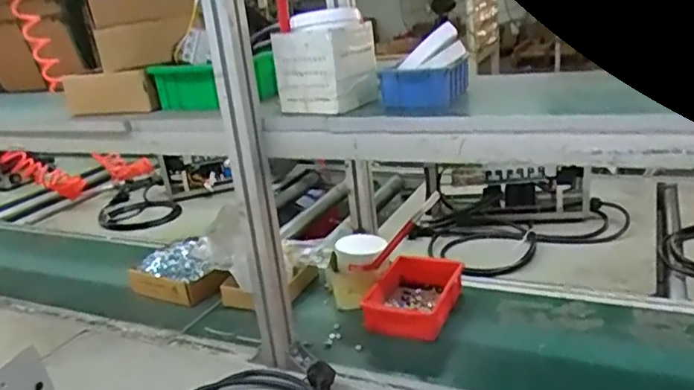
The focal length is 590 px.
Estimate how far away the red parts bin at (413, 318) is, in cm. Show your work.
Opposite edges: (362, 298), (458, 298)
Real size ≈ 17.3 cm
Apparent size = 458 − 362 = 96 px
Distance = focal length × real size / apparent size = 590 × 17.3 / 96 = 106.3 cm
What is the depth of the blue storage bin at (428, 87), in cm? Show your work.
Opposite edges: (379, 91), (468, 79)
Real size ≈ 11.7 cm
Apparent size = √((468 − 379)² + (91 − 79)²) = 90 px
Distance = focal length × real size / apparent size = 590 × 11.7 / 90 = 76.7 cm
